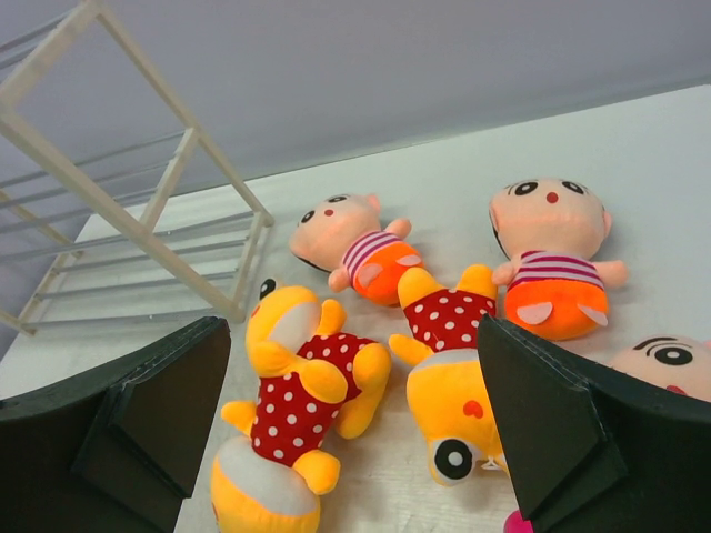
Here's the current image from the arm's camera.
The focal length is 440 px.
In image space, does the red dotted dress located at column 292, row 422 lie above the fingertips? No.
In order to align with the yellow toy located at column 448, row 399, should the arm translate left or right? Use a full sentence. With the gripper as reference, the yellow toy located at column 448, row 399 sits to the right.
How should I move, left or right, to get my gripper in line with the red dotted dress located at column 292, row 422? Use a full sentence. The lateral correction needed for the red dotted dress located at column 292, row 422 is to the left.
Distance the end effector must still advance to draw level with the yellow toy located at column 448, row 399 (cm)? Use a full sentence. To be level with the yellow toy located at column 448, row 399, the gripper must still advance 5.8 centimetres.
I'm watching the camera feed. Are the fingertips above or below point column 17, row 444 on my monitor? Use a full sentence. The fingertips appear above point column 17, row 444 in the picture.
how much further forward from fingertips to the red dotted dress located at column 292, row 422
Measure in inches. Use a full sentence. Ignoring sideways offset, the red dotted dress located at column 292, row 422 is ahead of the fingertips along the gripper's pointing direction by 2.3 inches.
